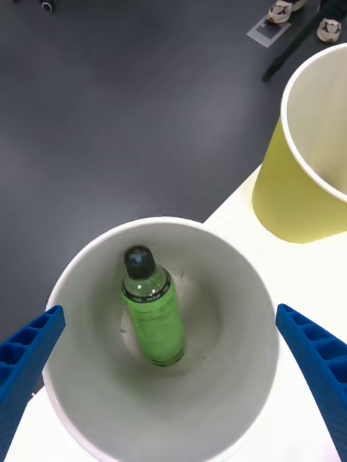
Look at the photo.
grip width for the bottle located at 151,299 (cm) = 5.8
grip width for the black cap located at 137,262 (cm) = 3.0
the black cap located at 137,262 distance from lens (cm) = 29.3
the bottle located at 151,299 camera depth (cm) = 30.7
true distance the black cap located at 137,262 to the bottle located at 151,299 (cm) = 4.6
